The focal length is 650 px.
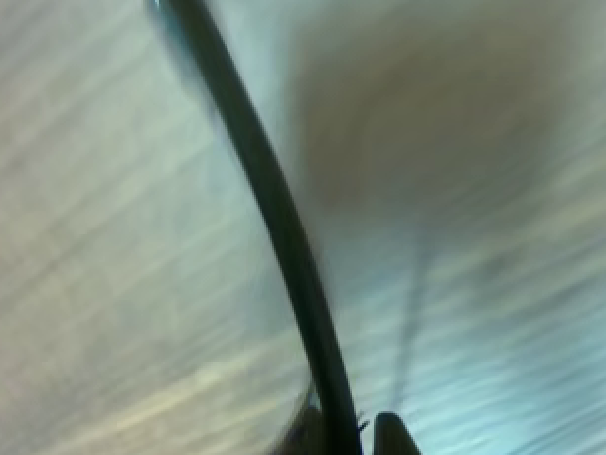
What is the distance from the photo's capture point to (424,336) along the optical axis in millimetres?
191

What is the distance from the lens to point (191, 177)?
0.601 feet

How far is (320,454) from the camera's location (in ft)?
0.258

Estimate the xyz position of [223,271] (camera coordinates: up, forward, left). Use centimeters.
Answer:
(-1.3, 19.2, 2.2)

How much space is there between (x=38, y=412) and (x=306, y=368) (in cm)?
8.9

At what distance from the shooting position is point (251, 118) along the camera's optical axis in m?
0.175

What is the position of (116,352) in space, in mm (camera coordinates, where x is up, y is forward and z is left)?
(-38, 206, 57)

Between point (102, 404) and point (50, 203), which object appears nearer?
point (50, 203)

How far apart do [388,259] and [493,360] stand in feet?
0.150

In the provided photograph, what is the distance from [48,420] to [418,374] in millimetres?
120

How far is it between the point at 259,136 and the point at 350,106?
26 millimetres

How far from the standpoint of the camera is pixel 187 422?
0.694 ft

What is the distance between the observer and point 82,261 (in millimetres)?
197

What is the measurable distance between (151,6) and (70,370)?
0.115m

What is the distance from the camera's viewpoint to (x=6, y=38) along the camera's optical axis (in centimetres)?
17.7

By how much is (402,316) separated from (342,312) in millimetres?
18

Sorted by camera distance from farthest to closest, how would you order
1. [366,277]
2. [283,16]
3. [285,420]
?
[285,420], [366,277], [283,16]

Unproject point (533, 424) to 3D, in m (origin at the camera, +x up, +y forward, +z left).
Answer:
(-0.061, 0.197, -0.072)

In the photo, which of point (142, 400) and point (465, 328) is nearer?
point (465, 328)

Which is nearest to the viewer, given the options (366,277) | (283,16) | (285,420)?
(283,16)

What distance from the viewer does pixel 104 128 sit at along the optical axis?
0.182 m

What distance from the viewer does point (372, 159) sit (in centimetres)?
17.5

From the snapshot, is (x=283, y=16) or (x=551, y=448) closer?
(x=283, y=16)
